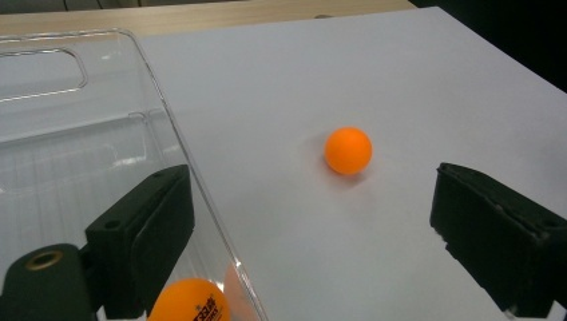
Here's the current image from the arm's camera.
How about the orange ball at 349,143, does it exceed 2 inches across?
A: Yes
B: No
B

Where along the depth axis is the orange ball at 349,143, counting from the camera?
A: 9 inches
B: 18 inches
C: 34 inches
A

